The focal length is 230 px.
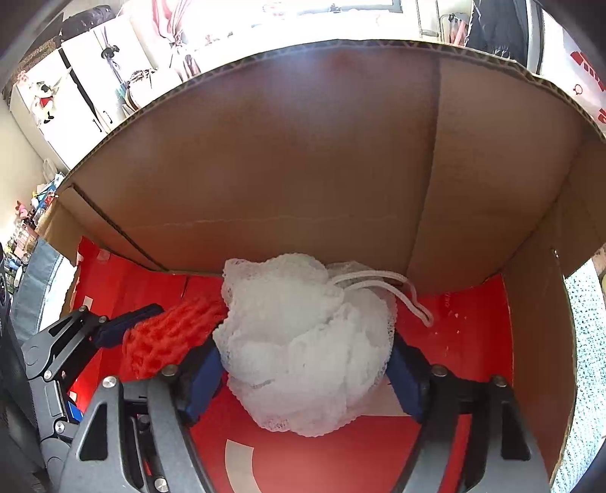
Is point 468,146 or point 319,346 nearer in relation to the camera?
point 468,146

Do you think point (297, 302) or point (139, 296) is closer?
point (297, 302)

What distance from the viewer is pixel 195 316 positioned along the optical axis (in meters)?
0.13

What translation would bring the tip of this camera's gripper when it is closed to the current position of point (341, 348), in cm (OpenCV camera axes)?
(1.4, -0.3, -4.3)

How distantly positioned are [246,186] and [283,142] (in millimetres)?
26

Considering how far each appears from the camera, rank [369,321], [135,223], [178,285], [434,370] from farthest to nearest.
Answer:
[178,285], [135,223], [369,321], [434,370]

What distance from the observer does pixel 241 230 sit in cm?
11.2

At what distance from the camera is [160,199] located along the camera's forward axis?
9.6 cm

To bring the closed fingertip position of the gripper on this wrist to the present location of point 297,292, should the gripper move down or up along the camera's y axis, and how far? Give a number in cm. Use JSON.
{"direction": "up", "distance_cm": 2.4}

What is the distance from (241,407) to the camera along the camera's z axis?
0.427 ft

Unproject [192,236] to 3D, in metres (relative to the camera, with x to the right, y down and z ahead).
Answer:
(-0.065, -0.016, 0.125)

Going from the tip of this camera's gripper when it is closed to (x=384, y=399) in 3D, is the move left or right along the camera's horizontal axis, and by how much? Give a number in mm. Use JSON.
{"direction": "right", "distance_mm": 48}

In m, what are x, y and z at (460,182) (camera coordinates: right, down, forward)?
(0.053, -0.027, 0.062)

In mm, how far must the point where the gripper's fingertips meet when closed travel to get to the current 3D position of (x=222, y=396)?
80

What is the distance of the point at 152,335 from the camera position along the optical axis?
11.4 centimetres

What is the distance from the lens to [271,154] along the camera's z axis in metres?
0.07

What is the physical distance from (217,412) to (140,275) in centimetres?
16.9

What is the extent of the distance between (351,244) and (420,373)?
65 mm

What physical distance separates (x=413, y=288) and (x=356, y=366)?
2.58 inches

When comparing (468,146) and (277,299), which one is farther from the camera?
(277,299)

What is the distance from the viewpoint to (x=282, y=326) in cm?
9.2

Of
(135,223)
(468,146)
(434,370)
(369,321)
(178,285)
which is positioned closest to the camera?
(468,146)

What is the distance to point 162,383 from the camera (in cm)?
6.6

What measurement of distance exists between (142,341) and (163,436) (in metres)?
0.09

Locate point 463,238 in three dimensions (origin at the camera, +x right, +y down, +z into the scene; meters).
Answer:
(0.071, -0.011, 0.085)

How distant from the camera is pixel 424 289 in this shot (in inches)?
5.31

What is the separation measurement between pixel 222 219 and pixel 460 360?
0.511 feet
